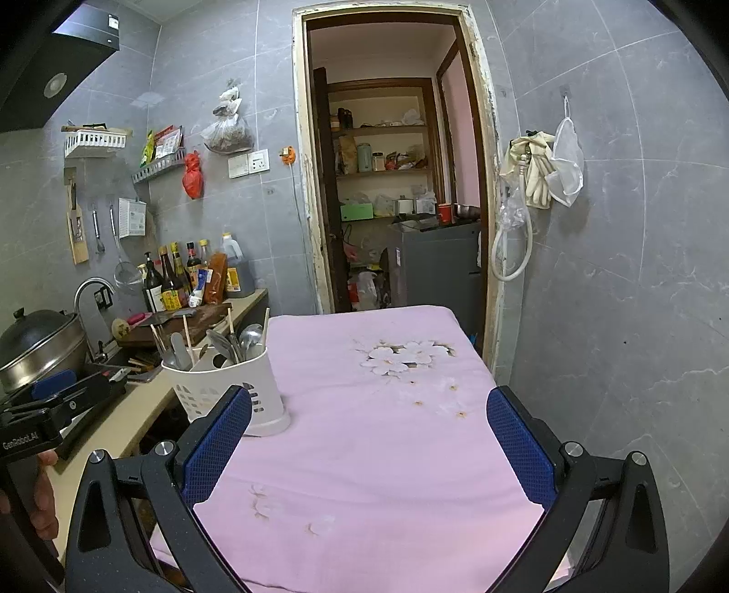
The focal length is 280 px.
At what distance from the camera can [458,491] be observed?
256mm

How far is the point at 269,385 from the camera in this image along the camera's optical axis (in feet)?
1.193

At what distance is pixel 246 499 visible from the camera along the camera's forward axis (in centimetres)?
24.5

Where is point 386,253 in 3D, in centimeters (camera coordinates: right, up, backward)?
(14.6, 38.4, -196.2)

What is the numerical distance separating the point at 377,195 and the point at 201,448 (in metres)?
2.361

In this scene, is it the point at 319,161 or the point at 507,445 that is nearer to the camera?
the point at 507,445

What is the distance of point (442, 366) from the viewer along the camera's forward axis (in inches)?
19.80

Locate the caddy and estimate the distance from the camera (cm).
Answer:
[218,378], 32.9 cm

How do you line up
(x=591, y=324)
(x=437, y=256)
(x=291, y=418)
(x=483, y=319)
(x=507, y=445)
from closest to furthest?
(x=507, y=445) < (x=291, y=418) < (x=591, y=324) < (x=483, y=319) < (x=437, y=256)

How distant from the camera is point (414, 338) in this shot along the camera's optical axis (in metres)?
0.615

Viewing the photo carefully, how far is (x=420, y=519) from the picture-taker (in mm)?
227

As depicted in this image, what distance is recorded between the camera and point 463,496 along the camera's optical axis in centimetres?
24.8

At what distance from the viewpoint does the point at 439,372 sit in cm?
48.2

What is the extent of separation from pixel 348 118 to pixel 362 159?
15.13 inches

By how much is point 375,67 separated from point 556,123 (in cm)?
183.5

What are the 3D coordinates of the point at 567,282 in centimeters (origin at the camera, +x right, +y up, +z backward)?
(64.8, 8.2, -73.3)

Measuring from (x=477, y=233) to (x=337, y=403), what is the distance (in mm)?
1265

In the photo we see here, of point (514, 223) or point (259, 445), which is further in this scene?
point (514, 223)
